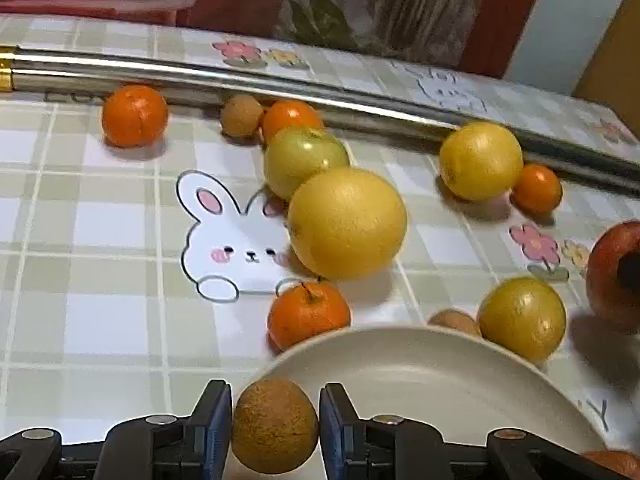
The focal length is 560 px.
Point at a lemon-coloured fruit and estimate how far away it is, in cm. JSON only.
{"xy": [479, 159], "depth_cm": 34.1}
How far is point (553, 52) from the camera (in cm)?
106.9
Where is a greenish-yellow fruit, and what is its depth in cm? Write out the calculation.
Location: (304, 159)
Edges: (265, 178), (334, 135)
Size in the image = sqrt((334 - 265)**2 + (178 - 135)**2) = 81 px
Physical size ~ 4.5 cm
Distance = focal length * physical size / size in the image = 560 * 4.5 / 81 = 31.1 cm
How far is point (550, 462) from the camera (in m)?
0.086
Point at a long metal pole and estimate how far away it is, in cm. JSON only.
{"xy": [282, 88], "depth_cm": 36.5}
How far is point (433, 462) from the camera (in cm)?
8.8
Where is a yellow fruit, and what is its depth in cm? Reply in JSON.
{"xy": [522, 318], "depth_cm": 24.6}
